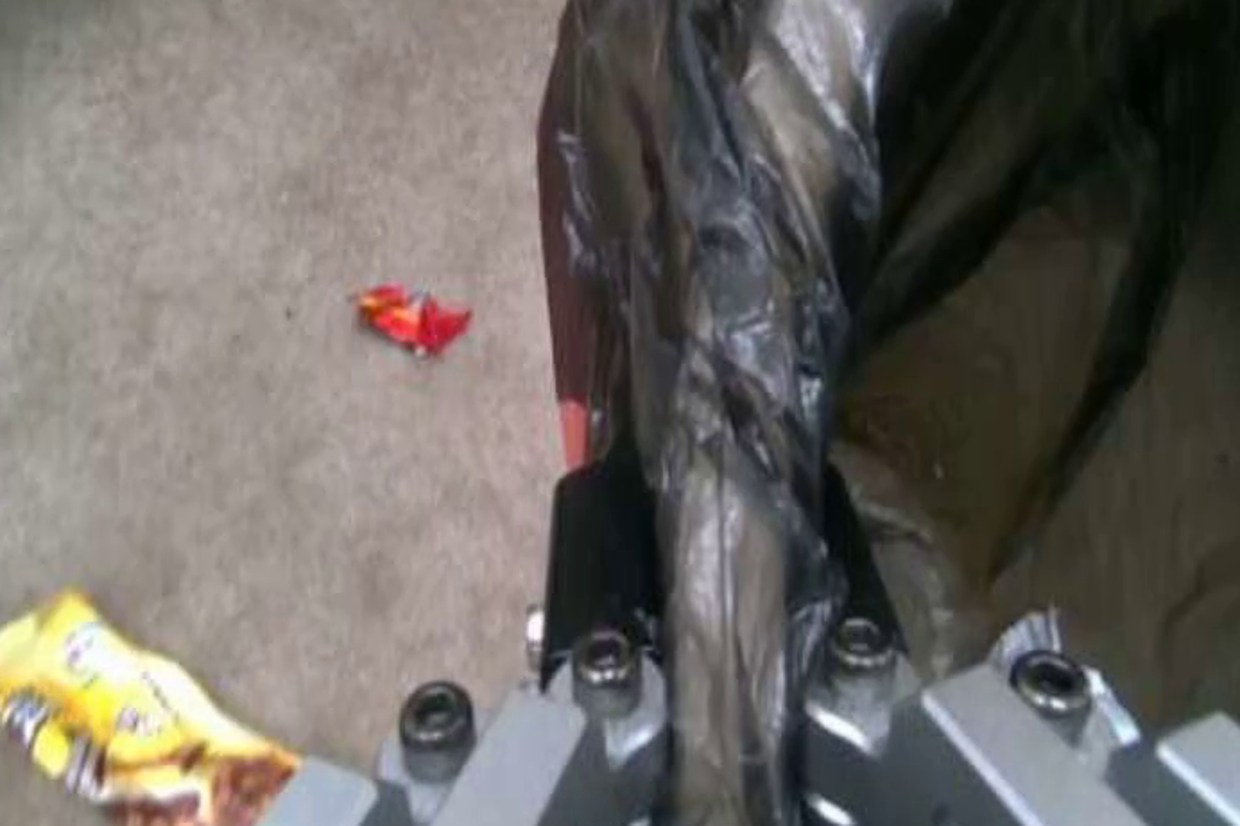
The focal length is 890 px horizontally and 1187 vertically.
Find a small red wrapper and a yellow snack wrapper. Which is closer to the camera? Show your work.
Small red wrapper: at (396, 310), depth ≈ 57.5 cm
Yellow snack wrapper: at (110, 717), depth ≈ 39.5 cm
Depths: 39.5 < 57.5
Closer: yellow snack wrapper
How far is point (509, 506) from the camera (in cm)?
53.2
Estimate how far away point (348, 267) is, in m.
0.60
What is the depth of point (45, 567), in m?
0.43
